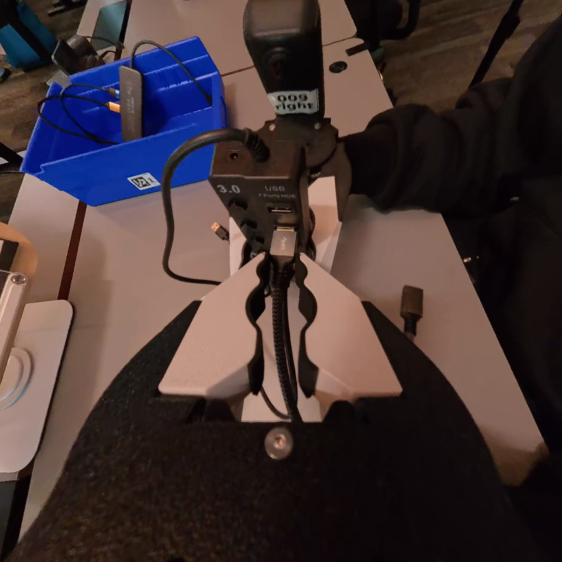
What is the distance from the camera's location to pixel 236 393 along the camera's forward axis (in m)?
0.07

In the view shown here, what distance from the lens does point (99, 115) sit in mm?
463

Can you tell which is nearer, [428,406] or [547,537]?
[428,406]

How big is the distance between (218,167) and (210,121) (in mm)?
449

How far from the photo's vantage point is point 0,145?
1684 millimetres

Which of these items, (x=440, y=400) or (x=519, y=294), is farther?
(x=519, y=294)

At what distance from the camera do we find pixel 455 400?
0.202ft

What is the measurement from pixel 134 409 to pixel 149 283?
350mm

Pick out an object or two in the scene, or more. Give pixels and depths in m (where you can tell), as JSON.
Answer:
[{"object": "blue bin", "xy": [106, 170], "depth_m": 0.364}, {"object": "grey USB plug", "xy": [283, 243], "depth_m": 0.138}, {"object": "grey hub", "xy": [130, 106], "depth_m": 0.428}, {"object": "loose grey plug", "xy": [412, 301], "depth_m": 0.254}, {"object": "braided cable", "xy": [281, 328]}]

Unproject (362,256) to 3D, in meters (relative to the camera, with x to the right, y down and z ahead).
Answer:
(0.111, -0.033, 0.321)

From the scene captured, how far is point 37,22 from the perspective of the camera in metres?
2.19

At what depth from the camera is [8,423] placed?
0.32 meters

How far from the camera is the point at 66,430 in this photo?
1.018ft

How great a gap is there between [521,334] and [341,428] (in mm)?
320

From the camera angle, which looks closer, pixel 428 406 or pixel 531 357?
pixel 428 406

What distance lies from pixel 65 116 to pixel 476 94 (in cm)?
64.7

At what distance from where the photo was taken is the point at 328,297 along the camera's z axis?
0.323ft

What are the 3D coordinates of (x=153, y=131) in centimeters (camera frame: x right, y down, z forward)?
(-26.1, -30.5, 48.3)
